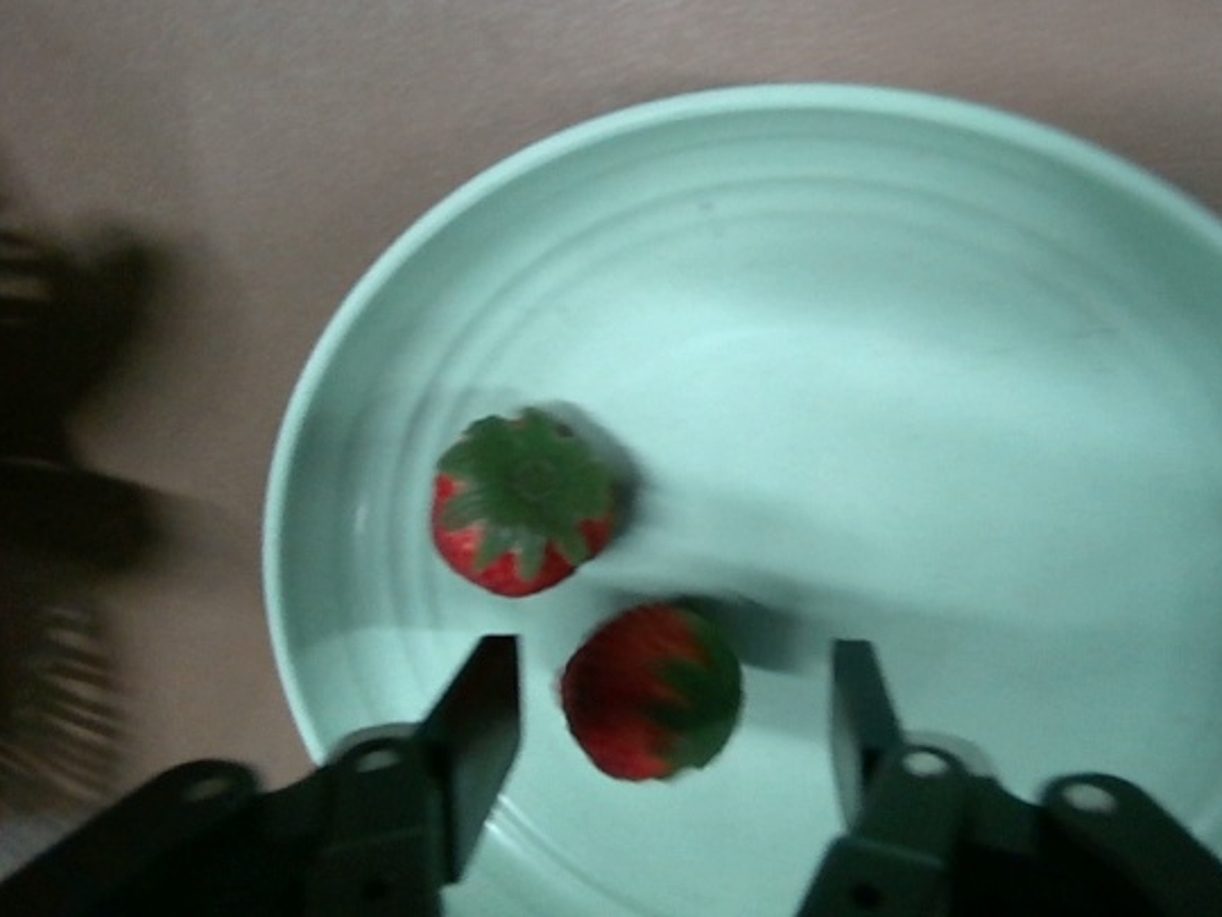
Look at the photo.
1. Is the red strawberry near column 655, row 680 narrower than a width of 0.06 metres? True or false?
True.
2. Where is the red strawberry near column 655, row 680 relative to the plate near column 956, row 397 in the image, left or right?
Left.
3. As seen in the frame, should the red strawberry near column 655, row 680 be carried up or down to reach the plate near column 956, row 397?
Up.
